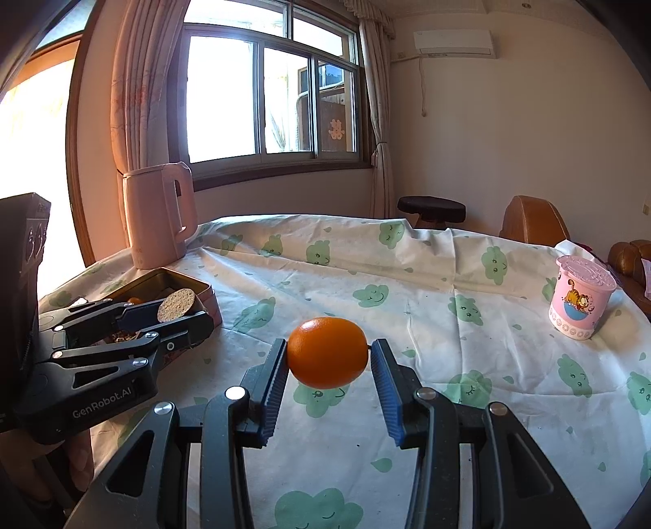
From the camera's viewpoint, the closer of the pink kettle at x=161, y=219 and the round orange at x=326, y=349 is the round orange.
